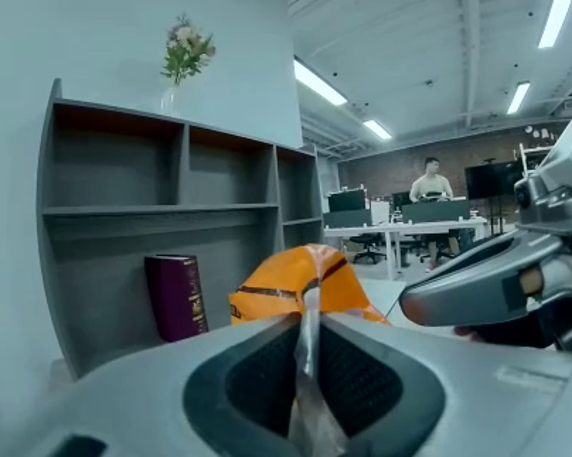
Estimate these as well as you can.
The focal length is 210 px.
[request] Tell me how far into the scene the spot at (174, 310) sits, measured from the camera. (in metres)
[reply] 0.454 metres
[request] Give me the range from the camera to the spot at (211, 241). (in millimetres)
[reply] 656 millimetres
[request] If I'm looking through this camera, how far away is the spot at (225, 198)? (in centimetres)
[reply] 70.8 centimetres
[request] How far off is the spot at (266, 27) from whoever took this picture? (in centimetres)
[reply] 83.6 centimetres
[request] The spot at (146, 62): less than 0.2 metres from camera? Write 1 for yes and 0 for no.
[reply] 0
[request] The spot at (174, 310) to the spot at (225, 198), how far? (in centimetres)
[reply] 39.1 centimetres
